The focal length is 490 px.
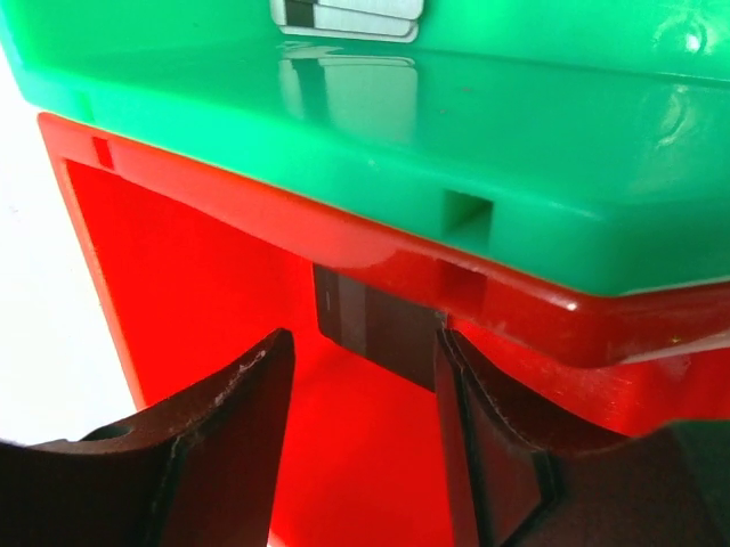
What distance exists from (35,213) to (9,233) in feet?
0.099

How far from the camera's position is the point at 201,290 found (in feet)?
0.557

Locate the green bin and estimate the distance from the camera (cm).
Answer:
[585, 137], 6.5 cm

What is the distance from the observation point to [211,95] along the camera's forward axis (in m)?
0.084

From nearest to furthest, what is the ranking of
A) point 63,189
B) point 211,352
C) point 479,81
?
point 479,81
point 63,189
point 211,352

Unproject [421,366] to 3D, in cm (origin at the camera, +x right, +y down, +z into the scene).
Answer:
(2.1, 3.5, 18.5)

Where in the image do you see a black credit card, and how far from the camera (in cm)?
(382, 331), 19.1 cm

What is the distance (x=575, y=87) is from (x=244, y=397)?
88mm

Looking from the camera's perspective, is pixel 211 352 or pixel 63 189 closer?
pixel 63 189

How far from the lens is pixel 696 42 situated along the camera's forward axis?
0.094 meters

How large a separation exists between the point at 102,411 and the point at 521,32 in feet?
1.918

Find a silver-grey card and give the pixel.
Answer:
(347,18)

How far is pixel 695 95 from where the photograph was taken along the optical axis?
8.9 cm

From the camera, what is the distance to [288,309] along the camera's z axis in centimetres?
20.3

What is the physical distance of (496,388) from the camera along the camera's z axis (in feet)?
0.313

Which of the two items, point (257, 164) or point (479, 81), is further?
point (479, 81)

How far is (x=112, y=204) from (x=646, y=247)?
136 mm

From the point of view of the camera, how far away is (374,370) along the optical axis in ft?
0.659

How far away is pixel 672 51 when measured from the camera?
97 millimetres

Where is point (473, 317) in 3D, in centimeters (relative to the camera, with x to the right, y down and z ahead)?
(1.4, 0.6, 6.1)
